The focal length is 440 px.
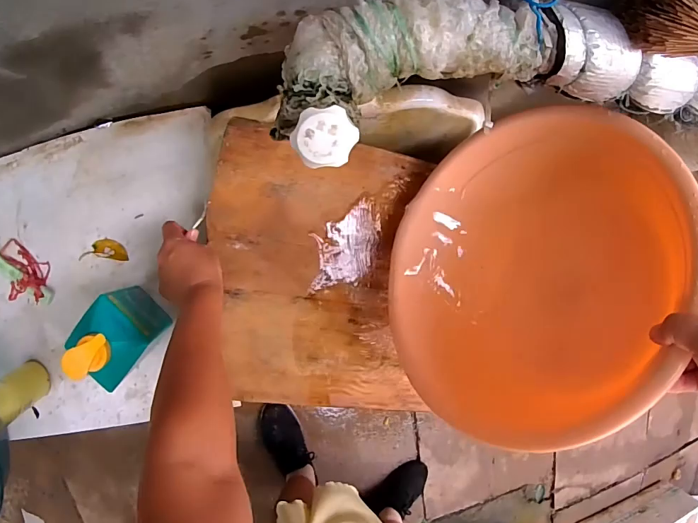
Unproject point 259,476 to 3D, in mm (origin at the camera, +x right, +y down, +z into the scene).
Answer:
(-245, 536, 995)

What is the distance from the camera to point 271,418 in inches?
39.42

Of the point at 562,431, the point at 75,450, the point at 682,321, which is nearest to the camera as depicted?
the point at 682,321

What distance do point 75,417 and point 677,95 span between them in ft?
2.868

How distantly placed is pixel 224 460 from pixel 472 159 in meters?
0.431

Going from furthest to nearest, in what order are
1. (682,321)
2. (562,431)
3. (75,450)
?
1. (75,450)
2. (562,431)
3. (682,321)

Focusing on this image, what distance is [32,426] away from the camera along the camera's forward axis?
53.9 centimetres

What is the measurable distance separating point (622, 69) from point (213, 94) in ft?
1.706

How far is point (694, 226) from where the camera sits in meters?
0.273

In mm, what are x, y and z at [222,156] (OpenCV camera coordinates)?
(-158, -133, 516)

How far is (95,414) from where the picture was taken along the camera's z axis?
1.848 feet

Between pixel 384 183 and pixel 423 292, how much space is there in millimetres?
153

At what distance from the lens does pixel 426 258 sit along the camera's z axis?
0.543m

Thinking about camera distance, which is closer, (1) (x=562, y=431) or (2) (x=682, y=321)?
(2) (x=682, y=321)

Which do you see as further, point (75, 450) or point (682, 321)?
point (75, 450)

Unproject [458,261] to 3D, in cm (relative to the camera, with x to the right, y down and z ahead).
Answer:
(13.8, -0.1, 53.9)

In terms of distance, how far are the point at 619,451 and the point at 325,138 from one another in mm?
1651

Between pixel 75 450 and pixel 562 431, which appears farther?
pixel 75 450

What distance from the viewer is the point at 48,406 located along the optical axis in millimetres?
543

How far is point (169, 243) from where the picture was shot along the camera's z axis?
0.470 meters

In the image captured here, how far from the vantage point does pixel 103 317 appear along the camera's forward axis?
399 mm

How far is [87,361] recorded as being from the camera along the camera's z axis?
0.323 m

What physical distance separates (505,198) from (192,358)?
400 mm
